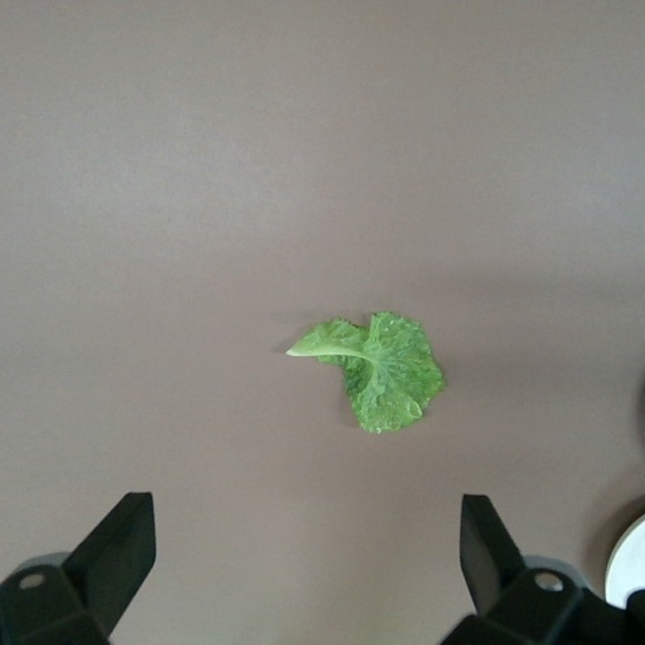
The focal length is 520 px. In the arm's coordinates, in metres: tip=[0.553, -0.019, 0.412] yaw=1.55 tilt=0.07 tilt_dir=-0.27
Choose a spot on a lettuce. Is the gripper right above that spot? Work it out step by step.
Lettuce: pixel (394, 376)
Spot straight below the gripper: (337, 326)
Gap right in the image ~ 0.061 m
Gap up in the image ~ -0.056 m
Image right, in the arm's axes = (cos(yaw), sin(yaw)) = (cos(1.55), sin(1.55)) = (0.021, 1.000)
Image up, in the arm's axes = (-sin(yaw), cos(yaw)) = (-1.000, 0.021)
Move = gap right * image right + gap up * image up = 0.061 * (0.021, 1.000) + (-0.056) * (-1.000, 0.021) = (0.057, 0.060) m
New position = tip + move = (0.553, -0.019) + (0.057, 0.060) = (0.610, 0.041) m
Length of the move = sqrt(0.057**2 + 0.060**2) = 0.083 m
Lined up (within 0.02 m)? 0.083 >= 0.02, so no
